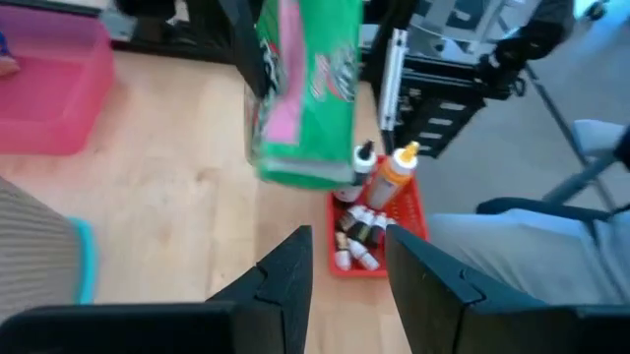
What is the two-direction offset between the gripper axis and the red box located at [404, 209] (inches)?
Right: 3.8 inches and down: 4.5 inches.
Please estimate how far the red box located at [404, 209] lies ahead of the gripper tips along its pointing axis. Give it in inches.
10.5 inches.
